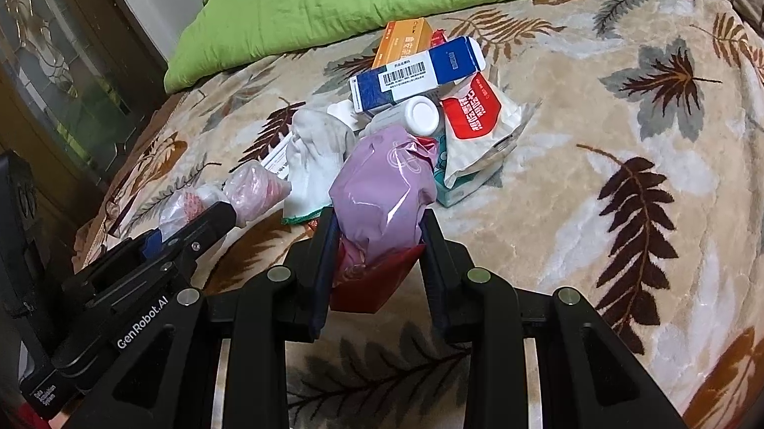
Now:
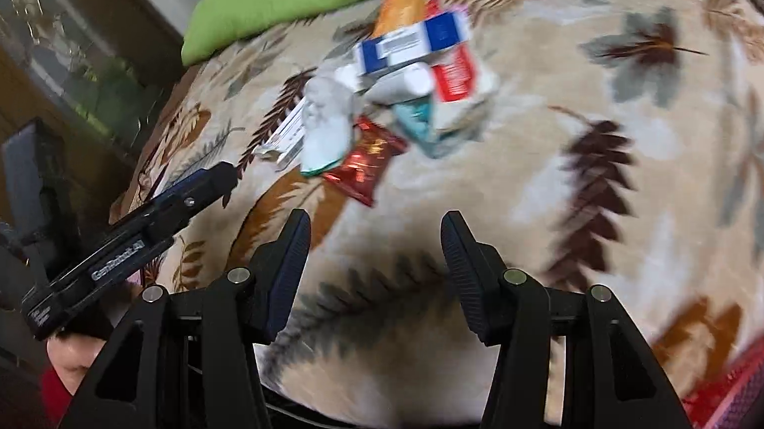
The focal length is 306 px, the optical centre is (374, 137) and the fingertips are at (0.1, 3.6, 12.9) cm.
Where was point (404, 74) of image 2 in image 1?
[406, 110]
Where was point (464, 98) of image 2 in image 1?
[483, 134]
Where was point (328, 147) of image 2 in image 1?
[315, 191]
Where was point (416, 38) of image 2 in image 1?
[423, 69]
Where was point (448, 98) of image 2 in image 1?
[464, 135]
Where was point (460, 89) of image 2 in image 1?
[478, 124]
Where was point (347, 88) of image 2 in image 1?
[342, 124]
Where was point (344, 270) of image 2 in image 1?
[335, 342]
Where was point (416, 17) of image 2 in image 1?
[422, 46]
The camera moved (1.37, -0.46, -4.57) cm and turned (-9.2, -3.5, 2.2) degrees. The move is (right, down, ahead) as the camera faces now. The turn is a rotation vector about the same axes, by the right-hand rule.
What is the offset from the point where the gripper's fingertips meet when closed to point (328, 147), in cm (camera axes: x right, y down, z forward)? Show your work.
In image 1: (315, 191)
Lens distortion: small
Without the rotation = (315, 191) rotated by (9.2, 3.5, -2.2) degrees = (336, 143)
Shift in x = 336 − 328 = 8 px, too small to triangulate
Depth ≈ 29.9 cm
Right of the camera = (x − centre x) × depth / focal length = (328 − 374) × 29.9 / 306 = -4.5 cm
Down from the camera = (y − centre y) × depth / focal length = (147 − 137) × 29.9 / 306 = 1.0 cm
From the fingertips = (right, down, depth) − fingertips = (-4.5, 1.0, 29.9) − (0.1, 3.6, 12.9) = (-4.6, -2.6, 17.0) cm
Between the fingers? no
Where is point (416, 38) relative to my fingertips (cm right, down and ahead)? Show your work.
In image 1: (423, 69)
Lens distortion: too large to triangulate
Depth ≈ 27.7 cm
Right of the camera ≈ 4.0 cm
Down from the camera ≈ -9.4 cm
From the fingertips = (right, down, depth) − fingertips = (4.0, -9.4, 27.7) − (0.1, 3.6, 12.9) = (3.9, -13.0, 14.8) cm
Between the fingers? no
